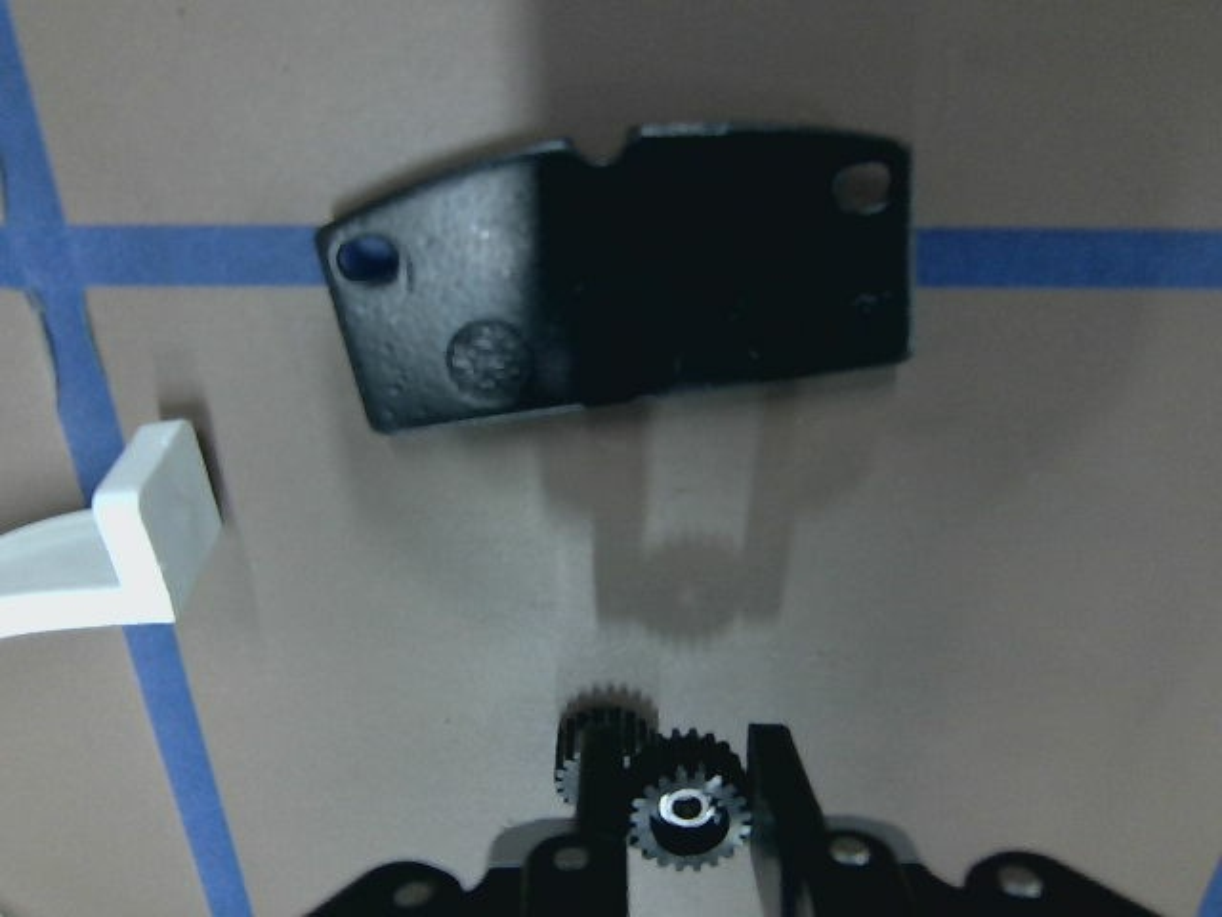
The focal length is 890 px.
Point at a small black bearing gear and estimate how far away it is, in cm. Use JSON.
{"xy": [684, 812], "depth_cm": 15.4}
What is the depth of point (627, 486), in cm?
16.2
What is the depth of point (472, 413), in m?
0.143
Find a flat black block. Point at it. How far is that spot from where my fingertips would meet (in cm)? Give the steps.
Where the fingertips would meet: at (684, 779), depth ≈ 16.0 cm
Flat black block: at (611, 266), depth ≈ 13.3 cm
Forward = object depth - fingertip depth = 13.3 - 16.0 = -2.7 cm
Right of the fingertips ≈ -1.3 cm
Down from the fingertips ≈ -8.7 cm
Total distance = sqrt(forward^2 + right^2 + down^2) = sqrt((-2.7)^2 + (-1.3)^2 + (-8.7)^2) = 9.2 cm
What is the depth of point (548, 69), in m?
0.131
